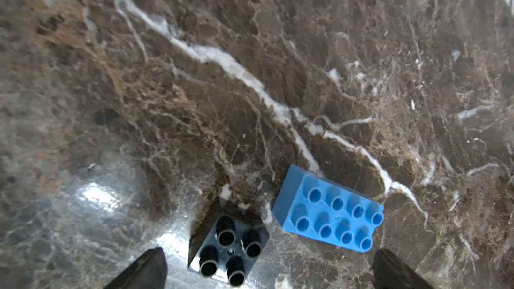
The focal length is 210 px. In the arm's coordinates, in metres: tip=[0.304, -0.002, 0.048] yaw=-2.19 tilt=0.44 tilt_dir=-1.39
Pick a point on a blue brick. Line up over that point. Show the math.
Blue brick: pixel (319, 209)
Where the gripper would land: (256, 237)
Gap right in the picture ≈ 0.038 m
Gap up in the picture ≈ 0.007 m
Picture right, in the arm's axes = (cos(yaw), sin(yaw)) = (cos(-2.19), sin(-2.19)) = (-0.580, -0.814)
Picture up, in the arm's axes = (-sin(yaw), cos(yaw)) = (0.814, -0.580)
Move = gap right × picture right + gap up × picture up = 0.038 × (-0.580, -0.814) + 0.007 × (0.814, -0.580) = (-0.016, -0.035) m
Target = tip + move = (0.304, -0.002) + (-0.016, -0.035) = (0.288, -0.037) m
Distance to move = √((-0.016)² + (-0.035)²) = 0.038 m
Lined up before moving (within 0.02 m)? 0.038 ≥ 0.02, so no
